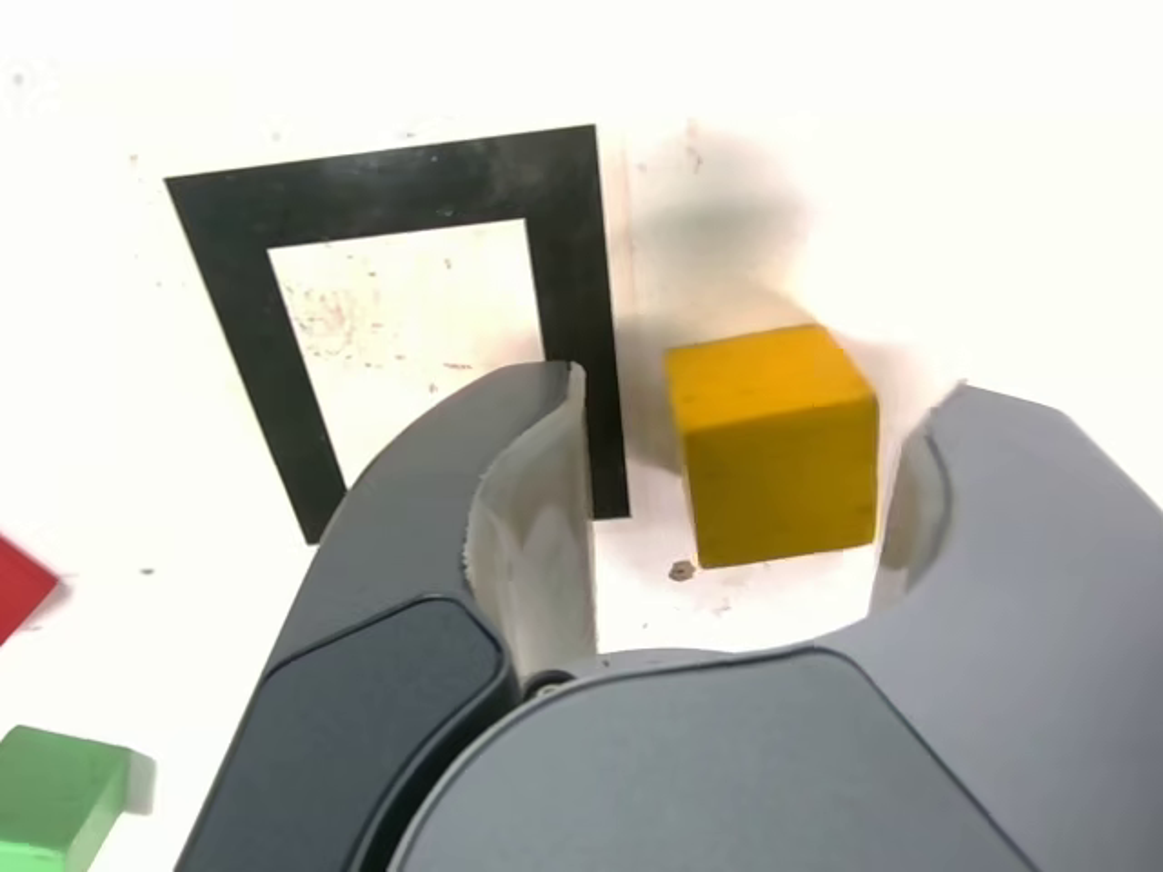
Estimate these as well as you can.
Input: If a tool sweeps the yellow cube near (773, 407) leftward in the camera image, does the yellow cube near (773, 407) get closer to the thin black strip?
Output: Yes.
Input: Would the small green matte cube near (62, 782) be in the half of this photo touching the neighbouring image if the neighbour went on the left?
Output: Yes.
Input: After a quarter turn counterclockwise, is the thin black strip below or above the small green matte cube near (62, 782)?
Output: Above.
Input: If a horizontal line sweeps down the photo from its top edge, which would it touch first, the yellow cube near (773, 407) or the thin black strip?
Output: The thin black strip.
Input: Switching sharp focus from the yellow cube near (773, 407) to the small green matte cube near (62, 782), should the focus distance move farther or nearer?
Output: Farther.
